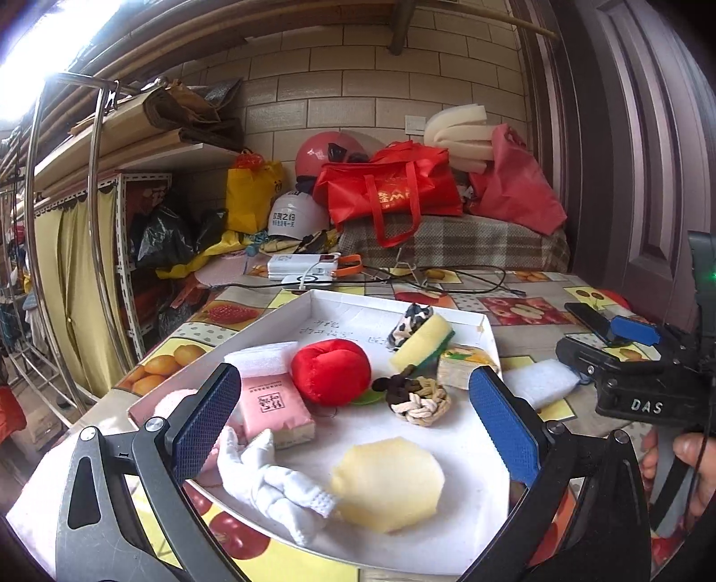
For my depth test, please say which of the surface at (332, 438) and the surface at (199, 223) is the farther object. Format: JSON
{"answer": "surface at (199, 223)"}
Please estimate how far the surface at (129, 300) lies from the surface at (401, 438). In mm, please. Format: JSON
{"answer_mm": 993}
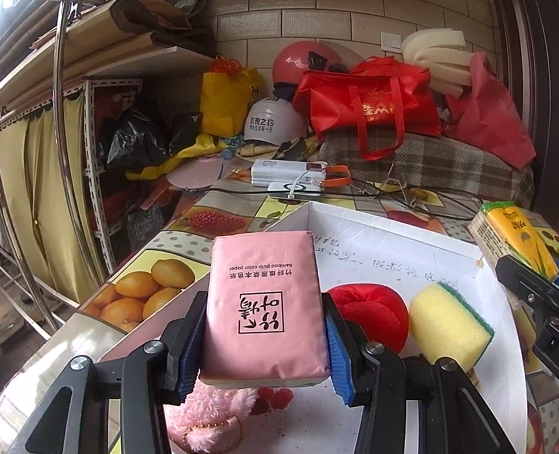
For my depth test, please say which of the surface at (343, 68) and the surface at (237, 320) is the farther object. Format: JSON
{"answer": "surface at (343, 68)"}
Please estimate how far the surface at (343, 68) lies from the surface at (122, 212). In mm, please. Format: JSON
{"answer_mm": 953}
